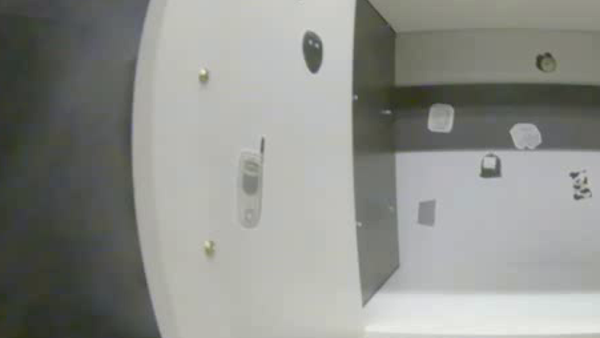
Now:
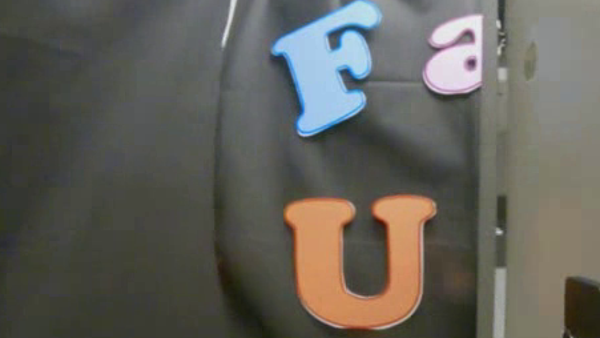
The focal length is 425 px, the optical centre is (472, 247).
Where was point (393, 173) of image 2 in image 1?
hidden
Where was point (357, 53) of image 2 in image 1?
out of view
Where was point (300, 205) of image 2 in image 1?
hidden
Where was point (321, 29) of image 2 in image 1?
out of view
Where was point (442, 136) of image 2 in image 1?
hidden
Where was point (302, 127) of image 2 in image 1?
hidden
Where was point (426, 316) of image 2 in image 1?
hidden
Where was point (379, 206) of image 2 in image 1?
hidden
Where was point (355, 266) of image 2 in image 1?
hidden
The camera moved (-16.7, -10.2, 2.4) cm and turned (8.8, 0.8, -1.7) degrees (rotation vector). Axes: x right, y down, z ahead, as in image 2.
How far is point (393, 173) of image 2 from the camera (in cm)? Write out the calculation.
Same point in image 1: hidden, so can't triangulate
Depth: about 85.5 cm
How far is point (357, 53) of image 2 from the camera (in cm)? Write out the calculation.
Same point in image 1: out of view, so can't triangulate
Depth: about 81.2 cm
